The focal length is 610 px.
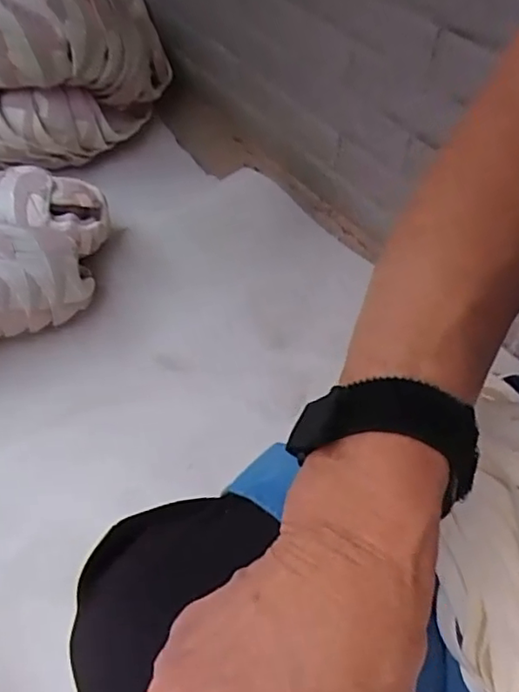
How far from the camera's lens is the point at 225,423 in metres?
0.817

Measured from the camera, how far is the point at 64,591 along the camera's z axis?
0.670m

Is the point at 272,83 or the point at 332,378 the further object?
the point at 272,83

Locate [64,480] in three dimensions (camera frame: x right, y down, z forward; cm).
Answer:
(-24.7, 17.1, 75.9)

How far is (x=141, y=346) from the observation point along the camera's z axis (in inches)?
33.89

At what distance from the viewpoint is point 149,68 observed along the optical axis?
45.15 inches

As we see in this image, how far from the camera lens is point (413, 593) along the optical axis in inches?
6.79

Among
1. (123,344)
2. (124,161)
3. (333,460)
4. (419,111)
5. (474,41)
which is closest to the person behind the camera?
(333,460)

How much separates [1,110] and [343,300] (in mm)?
661

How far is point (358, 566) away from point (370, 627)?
0.017 metres

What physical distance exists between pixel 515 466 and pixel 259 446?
21.91 inches

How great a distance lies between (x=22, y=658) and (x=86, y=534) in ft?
0.488

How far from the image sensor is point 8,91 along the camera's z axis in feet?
3.359

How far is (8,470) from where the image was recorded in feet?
2.455

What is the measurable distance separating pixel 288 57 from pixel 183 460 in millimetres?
706

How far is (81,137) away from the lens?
3.552 ft

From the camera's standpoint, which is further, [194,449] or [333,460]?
[194,449]

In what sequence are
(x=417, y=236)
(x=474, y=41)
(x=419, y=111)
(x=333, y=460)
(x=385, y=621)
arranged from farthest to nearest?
1. (x=419, y=111)
2. (x=474, y=41)
3. (x=417, y=236)
4. (x=333, y=460)
5. (x=385, y=621)

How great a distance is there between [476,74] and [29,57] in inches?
26.20

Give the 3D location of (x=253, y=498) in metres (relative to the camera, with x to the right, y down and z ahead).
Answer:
(-0.003, 0.074, 0.290)

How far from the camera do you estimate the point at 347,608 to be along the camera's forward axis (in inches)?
6.57

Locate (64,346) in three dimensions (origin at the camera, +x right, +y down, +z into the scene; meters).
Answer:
(-0.272, 0.001, 0.848)

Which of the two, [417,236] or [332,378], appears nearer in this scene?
[417,236]
